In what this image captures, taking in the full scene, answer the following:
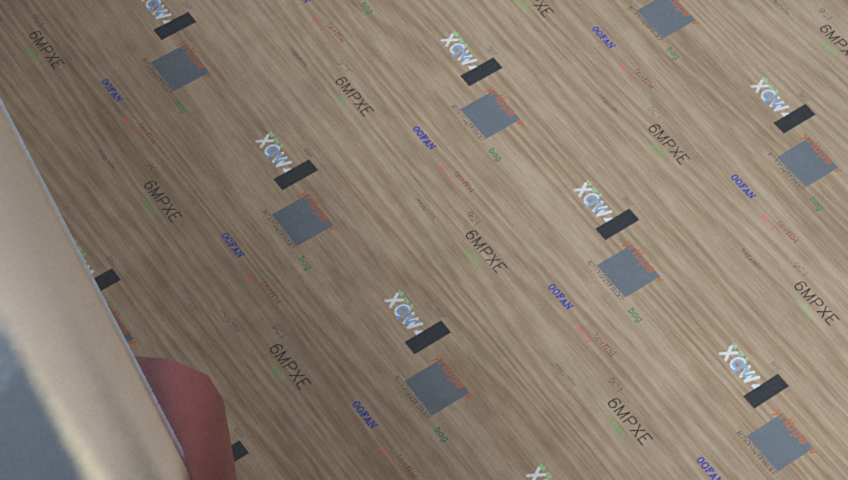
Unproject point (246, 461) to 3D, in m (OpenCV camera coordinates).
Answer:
(-0.137, 0.170, 1.745)

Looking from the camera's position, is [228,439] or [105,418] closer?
[105,418]

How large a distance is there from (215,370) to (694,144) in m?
0.45

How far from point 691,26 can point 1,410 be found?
52.73 inches

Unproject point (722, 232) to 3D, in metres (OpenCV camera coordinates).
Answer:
(0.246, -0.006, 1.869)

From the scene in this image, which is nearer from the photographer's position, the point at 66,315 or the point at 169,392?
the point at 66,315

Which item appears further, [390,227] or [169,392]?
[390,227]

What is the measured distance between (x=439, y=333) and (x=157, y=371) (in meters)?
0.93

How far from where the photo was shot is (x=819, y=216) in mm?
1880

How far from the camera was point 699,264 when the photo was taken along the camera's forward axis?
1852 mm

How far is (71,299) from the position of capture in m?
0.72

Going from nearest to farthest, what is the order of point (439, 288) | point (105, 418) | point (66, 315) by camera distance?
point (66, 315)
point (105, 418)
point (439, 288)

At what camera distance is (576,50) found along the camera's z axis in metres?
1.97

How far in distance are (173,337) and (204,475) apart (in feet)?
3.06

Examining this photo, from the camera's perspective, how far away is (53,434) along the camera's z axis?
748mm

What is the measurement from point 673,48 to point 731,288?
248mm

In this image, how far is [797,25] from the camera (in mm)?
1990

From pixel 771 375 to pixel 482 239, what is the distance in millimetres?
260

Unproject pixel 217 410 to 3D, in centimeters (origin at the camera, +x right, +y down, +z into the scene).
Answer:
(-8.3, 6.9, 91.2)

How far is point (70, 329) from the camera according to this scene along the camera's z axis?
72.3 cm

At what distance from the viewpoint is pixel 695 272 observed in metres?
1.85

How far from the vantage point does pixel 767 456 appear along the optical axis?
69.13 inches

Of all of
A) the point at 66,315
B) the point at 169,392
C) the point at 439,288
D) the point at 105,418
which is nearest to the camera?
the point at 66,315
